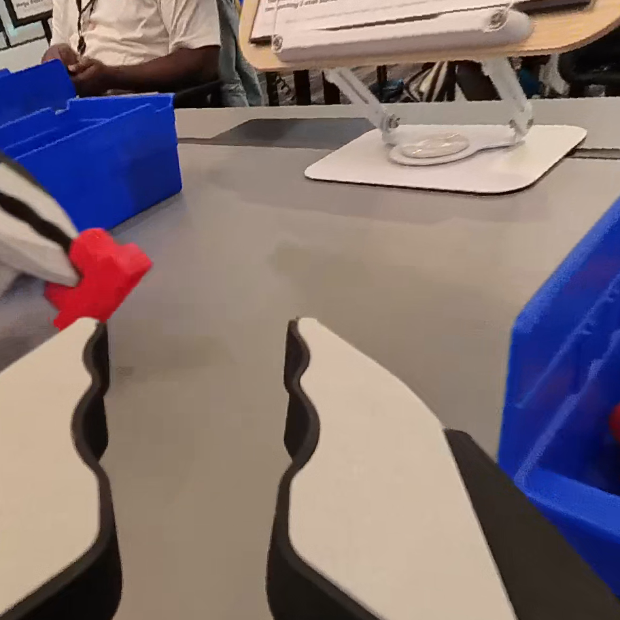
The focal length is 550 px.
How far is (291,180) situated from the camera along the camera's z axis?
24.44 inches

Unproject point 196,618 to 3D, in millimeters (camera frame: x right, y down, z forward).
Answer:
(-44, 120, 197)

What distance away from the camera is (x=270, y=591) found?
0.07 meters

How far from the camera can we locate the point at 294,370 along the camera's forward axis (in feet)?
0.41

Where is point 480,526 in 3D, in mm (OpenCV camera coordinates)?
(22, 30, 79)

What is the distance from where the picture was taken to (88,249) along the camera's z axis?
29.4cm

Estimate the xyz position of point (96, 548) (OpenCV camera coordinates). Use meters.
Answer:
(-0.028, 0.031, 0.064)

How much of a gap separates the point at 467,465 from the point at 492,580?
21 millimetres

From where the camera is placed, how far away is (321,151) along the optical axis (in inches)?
27.13

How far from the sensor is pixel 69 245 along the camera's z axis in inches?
12.27

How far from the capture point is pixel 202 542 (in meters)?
0.23

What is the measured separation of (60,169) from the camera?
0.50 m

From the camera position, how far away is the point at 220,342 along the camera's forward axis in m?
0.36
